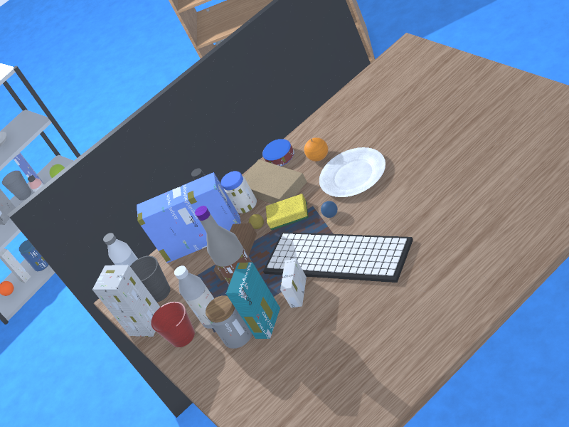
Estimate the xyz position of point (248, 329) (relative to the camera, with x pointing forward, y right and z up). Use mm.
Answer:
(2132, -84, -271)

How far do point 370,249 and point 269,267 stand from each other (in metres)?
0.26

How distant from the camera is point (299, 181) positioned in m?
2.44

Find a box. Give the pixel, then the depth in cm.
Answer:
(274, 181), 245.9 cm

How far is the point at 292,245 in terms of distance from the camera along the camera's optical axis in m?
2.29

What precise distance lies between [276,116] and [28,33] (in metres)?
3.42

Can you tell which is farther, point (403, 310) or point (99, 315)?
point (99, 315)

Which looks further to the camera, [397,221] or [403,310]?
[397,221]

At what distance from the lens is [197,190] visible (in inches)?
91.90

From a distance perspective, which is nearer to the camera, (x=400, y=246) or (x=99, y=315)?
(x=400, y=246)

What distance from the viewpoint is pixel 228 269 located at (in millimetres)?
2131

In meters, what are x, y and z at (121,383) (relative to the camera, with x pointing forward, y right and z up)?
(3.399, -0.603, -0.630)

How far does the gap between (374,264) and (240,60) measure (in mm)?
936

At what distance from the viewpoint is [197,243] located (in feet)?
7.94

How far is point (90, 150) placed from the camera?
8.525 feet

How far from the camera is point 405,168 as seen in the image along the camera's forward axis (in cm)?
235.5

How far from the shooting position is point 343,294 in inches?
84.00

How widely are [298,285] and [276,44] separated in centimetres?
98.1
